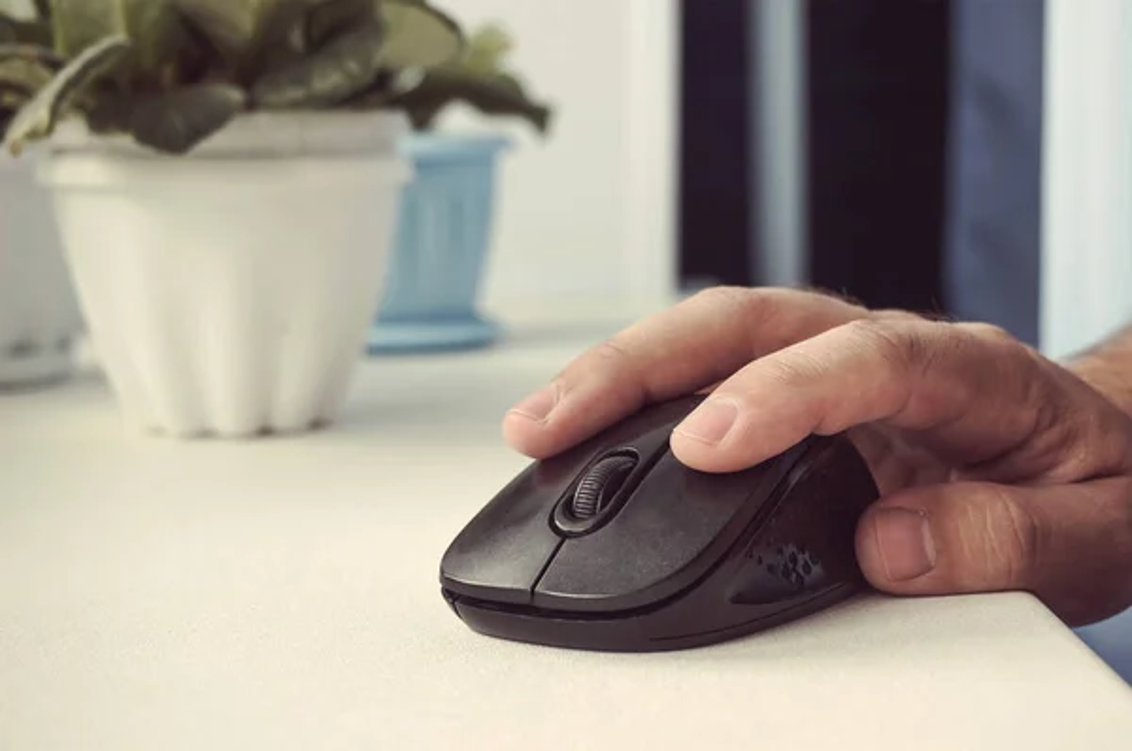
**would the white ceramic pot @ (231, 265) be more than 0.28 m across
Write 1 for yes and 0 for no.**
0

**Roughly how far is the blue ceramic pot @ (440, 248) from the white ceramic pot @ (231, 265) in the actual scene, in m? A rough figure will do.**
0.28 m

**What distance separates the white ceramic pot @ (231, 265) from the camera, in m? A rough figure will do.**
0.76 m

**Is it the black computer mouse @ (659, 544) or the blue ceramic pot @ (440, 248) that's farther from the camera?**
the blue ceramic pot

